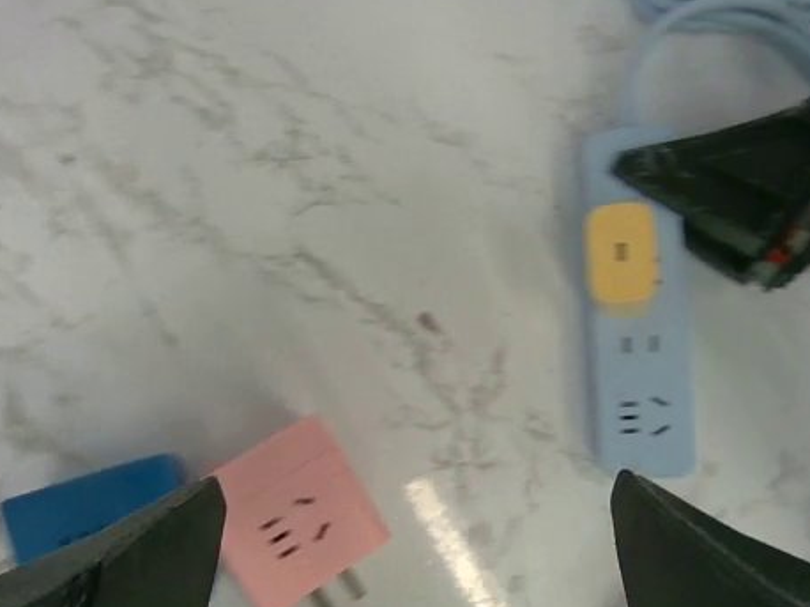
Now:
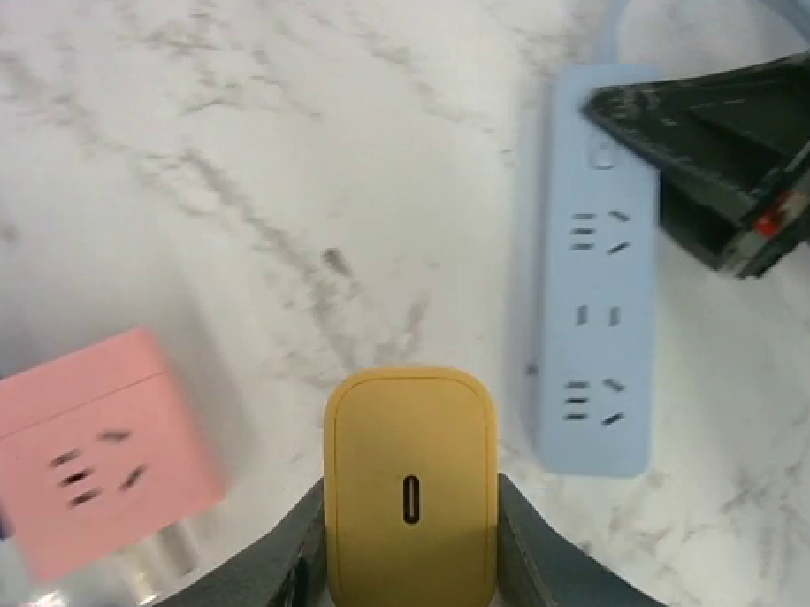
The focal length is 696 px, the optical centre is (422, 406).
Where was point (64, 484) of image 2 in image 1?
[273, 542]
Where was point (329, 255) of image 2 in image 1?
[423, 319]
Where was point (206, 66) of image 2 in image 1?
[303, 174]
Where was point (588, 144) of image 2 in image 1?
[618, 199]
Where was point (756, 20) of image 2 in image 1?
[754, 59]
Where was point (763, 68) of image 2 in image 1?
[763, 121]
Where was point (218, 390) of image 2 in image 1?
[350, 443]
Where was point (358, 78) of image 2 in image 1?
[426, 164]
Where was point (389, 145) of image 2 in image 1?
[459, 218]
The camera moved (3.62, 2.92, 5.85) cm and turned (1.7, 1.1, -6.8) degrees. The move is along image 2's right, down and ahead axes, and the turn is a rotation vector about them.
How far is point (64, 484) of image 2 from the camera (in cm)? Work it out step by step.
In image 1: (273, 542)
Lens distortion: small
Without the rotation = (273, 542) rotated by (-1.7, -1.1, 6.8) degrees = (242, 545)
Parallax in x = 242 − 64 = 178 px
Pixels from centre = 242 − 422 = -180 px
Depth = (focal length × move right − pixels from centre × move ahead) / parallax = (696 × 3.62 − (-180) × 5.85) / 178 = (2519.52 − (-1053)) / 178 = 3572.52 / 178 = 20.1 cm
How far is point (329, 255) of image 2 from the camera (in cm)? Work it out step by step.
In image 1: (423, 319)
Lens distortion: small
Without the rotation = (423, 319) rotated by (-1.7, -1.1, 6.8) degrees = (419, 340)
Parallax in x = 419 − 329 = 90 px
Pixels from centre = 419 − 422 = -3 px
Depth = (focal length × move right − pixels from centre × move ahead) / parallax = (696 × 3.62 − (-3) × 5.85) / 90 = (2519.52 − (-17.55)) / 90 = 2537.07 / 90 = 28.2 cm
